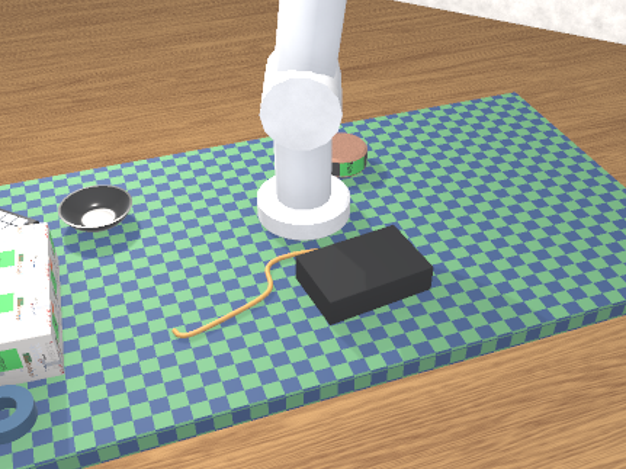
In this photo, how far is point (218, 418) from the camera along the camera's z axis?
32.34 inches

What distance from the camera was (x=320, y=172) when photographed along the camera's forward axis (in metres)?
1.021

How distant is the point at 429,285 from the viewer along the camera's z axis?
96.7cm

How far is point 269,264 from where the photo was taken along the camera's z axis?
39.53 inches

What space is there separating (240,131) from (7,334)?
2.011m

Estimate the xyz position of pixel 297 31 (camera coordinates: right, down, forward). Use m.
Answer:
(-0.019, -0.238, 0.895)

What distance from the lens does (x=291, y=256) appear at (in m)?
1.021

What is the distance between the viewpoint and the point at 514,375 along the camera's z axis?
6.060 ft

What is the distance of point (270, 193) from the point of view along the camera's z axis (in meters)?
1.083

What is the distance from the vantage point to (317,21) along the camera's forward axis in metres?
0.884

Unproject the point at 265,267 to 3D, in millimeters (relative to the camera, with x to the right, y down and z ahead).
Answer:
(-64, 45, 1009)
